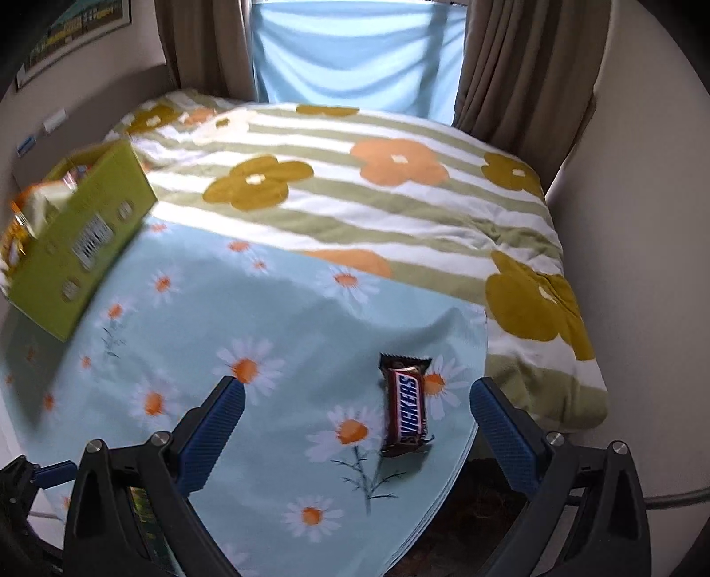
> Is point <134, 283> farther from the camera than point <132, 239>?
nope
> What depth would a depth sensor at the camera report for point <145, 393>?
Looking through the camera, point <145, 393> is about 18.1 centimeters away.
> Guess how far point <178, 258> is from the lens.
The camera is separated from point <178, 258> by 26.4 centimeters.
